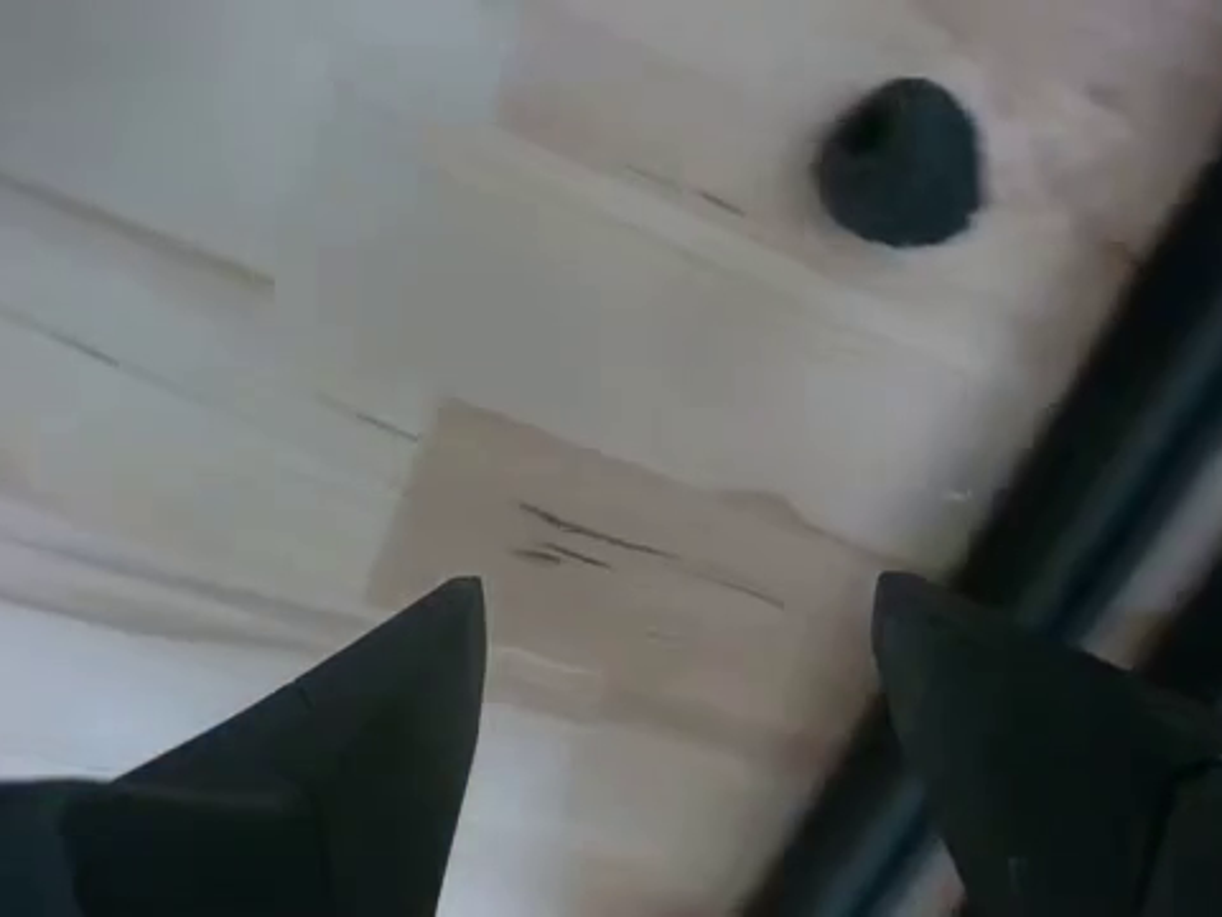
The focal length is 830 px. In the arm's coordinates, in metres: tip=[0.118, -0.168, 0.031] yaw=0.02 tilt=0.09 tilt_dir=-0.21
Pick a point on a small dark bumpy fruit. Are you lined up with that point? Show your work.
Small dark bumpy fruit: pixel (897, 166)
Spot straight below the gripper: (645, 482)
Error right in the image ≈ 0.036 m
Error up in the image ≈ 0.053 m
Image right, in the arm's axes = (cos(yaw), sin(yaw)) = (cos(0.02), sin(0.02)) = (1.000, 0.020)
Image up, in the arm's axes = (-sin(yaw), cos(yaw)) = (-0.020, 1.000)
Move = error right · image right + error up · image up = 0.036 · (1.000, 0.020) + 0.053 · (-0.020, 1.000) = (0.035, 0.054) m
Target = tip + move = (0.118, -0.168) + (0.035, 0.054) = (0.153, -0.114) m
Length of the move = √(0.035² + 0.054²) = 0.064 m
Lined up (within 0.02 m)? 0.064 ≥ 0.02, so no
